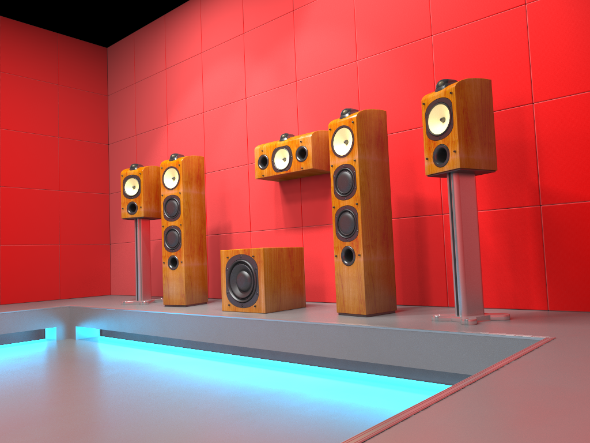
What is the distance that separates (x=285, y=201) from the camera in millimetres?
3542

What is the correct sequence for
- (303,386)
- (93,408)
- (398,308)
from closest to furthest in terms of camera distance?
(93,408) → (303,386) → (398,308)

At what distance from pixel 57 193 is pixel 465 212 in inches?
152

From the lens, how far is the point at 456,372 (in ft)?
6.21

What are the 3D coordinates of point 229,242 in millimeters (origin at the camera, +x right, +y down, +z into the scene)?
(-500, 161, 3910)

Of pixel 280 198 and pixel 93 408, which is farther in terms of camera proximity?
pixel 280 198

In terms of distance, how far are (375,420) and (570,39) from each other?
195 centimetres

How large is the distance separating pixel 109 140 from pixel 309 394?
12.9 ft

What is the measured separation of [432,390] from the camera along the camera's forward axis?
2043mm

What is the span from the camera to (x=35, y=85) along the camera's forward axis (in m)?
4.64

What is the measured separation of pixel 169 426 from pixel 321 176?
198 centimetres

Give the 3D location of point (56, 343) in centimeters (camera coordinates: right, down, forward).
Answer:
(-172, 88, 369)

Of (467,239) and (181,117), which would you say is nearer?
(467,239)

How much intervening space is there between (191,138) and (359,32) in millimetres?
1735

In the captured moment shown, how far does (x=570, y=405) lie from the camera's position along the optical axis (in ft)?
3.20

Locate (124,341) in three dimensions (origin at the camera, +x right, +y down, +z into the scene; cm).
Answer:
(-122, 86, 366)

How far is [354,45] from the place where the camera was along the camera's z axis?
10.5ft

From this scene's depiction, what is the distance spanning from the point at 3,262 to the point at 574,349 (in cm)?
433

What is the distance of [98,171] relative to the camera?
16.5 ft

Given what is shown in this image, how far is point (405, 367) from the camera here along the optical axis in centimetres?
225

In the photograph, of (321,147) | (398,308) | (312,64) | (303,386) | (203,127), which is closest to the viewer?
(303,386)

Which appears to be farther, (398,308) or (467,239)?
(398,308)

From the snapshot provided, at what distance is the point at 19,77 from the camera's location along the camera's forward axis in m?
4.54
